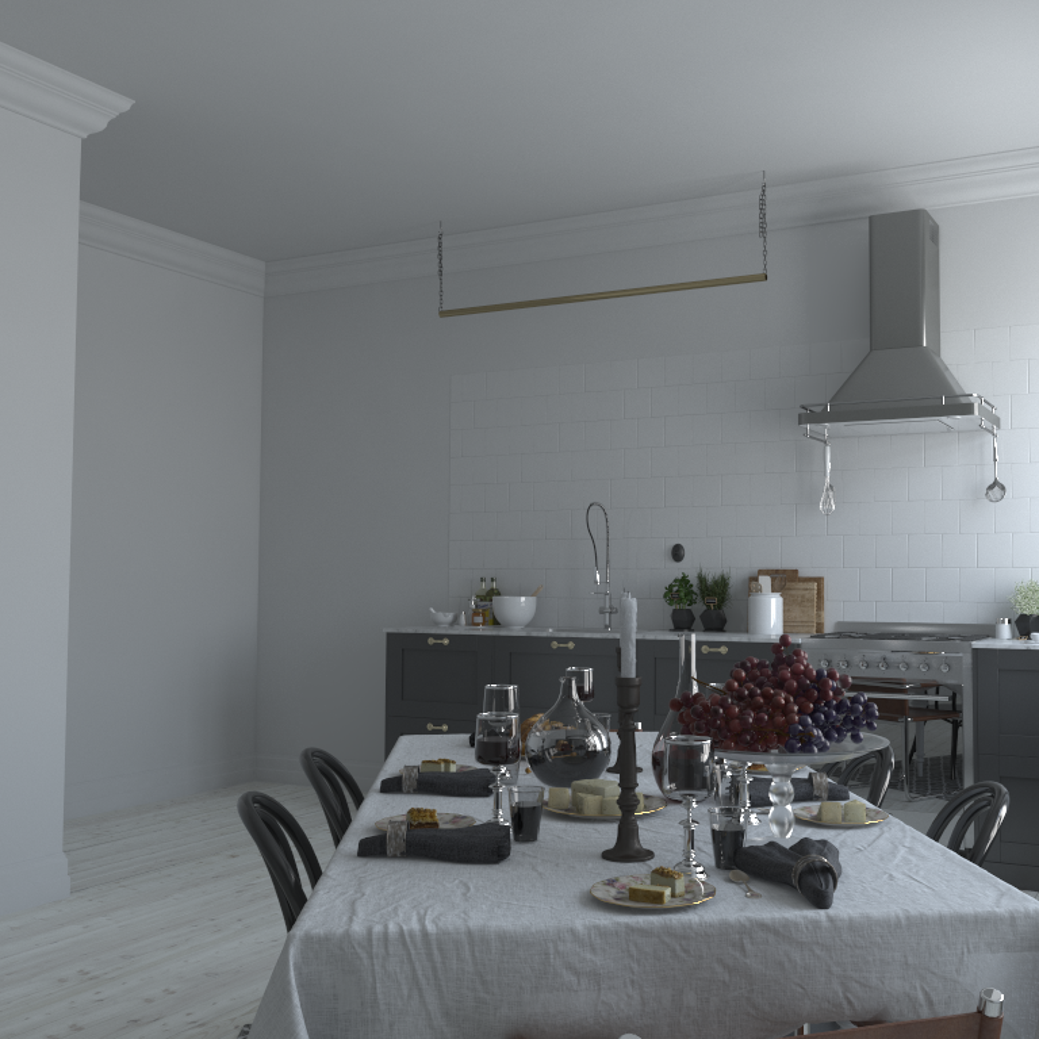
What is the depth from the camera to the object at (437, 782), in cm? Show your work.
Edge pixels: (380, 785), (494, 781)
Real size across the view ≈ 24.8 cm
Size in pixels = √((494 - 380)² + (785 - 781)²) = 114 px
Focal length ≈ 1200 px
Depth = focal length · real size / size in pixels = 1200 · 24.8 / 114 = 261.1 cm
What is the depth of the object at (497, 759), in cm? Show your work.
Edge pixels: (496, 712), (496, 823)
Real size across the view ≈ 20.5 cm
Size in pixels = 823 - 712 = 111 px
Depth = focal length · real size / size in pixels = 1200 · 20.5 / 111 = 221.6 cm
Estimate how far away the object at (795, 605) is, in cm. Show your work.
Edge pixels: (749, 592), (824, 592)
Real size across the view ≈ 39.1 cm
Size in pixels = 824 - 749 = 75 px
Depth = focal length · real size / size in pixels = 1200 · 39.1 / 75 = 625.6 cm
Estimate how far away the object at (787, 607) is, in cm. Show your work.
Edge pixels: (747, 607), (817, 607)
Real size across the view ≈ 36.0 cm
Size in pixels = 817 - 747 = 70 px
Depth = focal length · real size / size in pixels = 1200 · 36.0 / 70 = 617.1 cm
